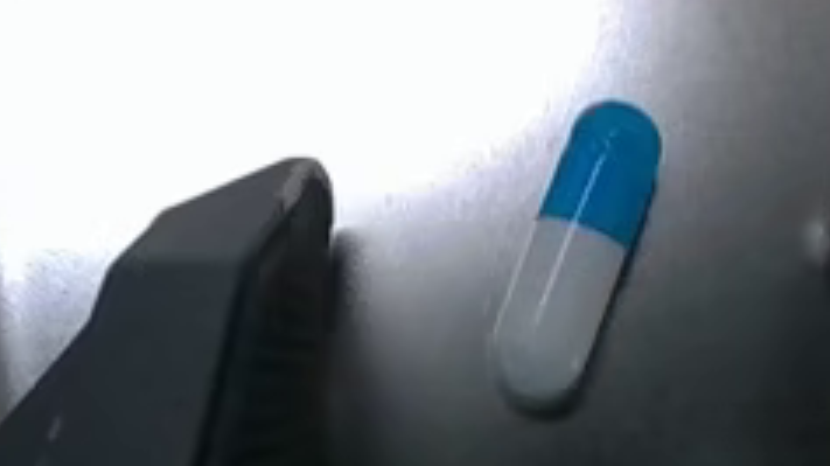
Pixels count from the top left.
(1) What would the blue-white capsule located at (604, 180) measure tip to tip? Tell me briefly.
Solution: About 1.0 inches, I think.
